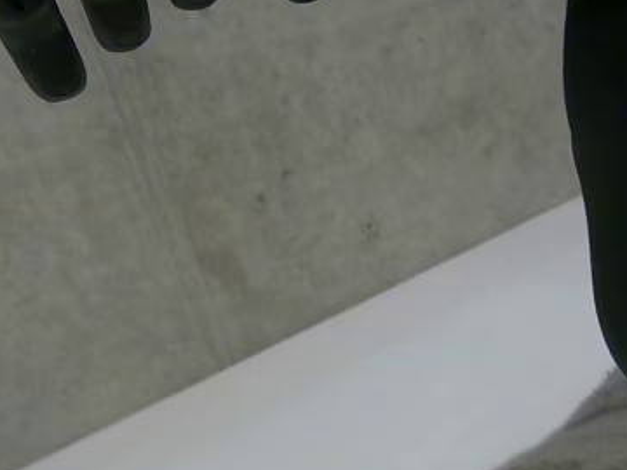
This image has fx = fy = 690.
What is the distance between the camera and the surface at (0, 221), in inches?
I'd estimate 24.7in.
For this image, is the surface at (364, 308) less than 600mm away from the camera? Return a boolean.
false
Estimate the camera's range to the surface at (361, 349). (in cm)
Its depth is about 65.2cm.
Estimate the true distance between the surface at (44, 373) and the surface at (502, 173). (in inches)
Straight line: 23.2in.
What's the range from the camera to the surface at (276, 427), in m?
Its depth is about 0.562m.
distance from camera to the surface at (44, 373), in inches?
Somewhere near 25.2in.
